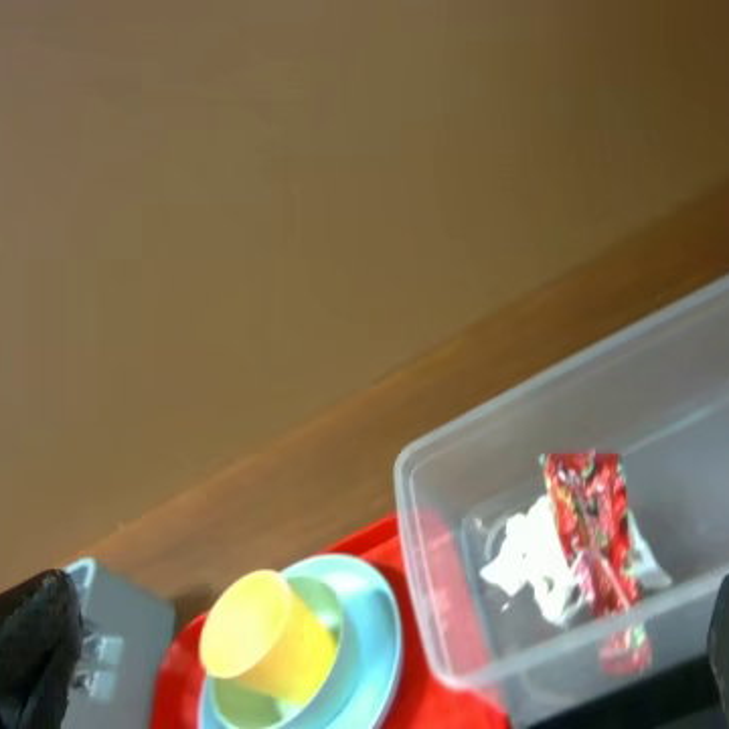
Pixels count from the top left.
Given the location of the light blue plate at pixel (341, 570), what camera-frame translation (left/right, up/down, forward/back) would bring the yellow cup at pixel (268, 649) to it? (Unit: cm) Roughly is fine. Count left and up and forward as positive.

[-4, 1, 12]

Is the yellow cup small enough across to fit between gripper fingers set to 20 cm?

Yep

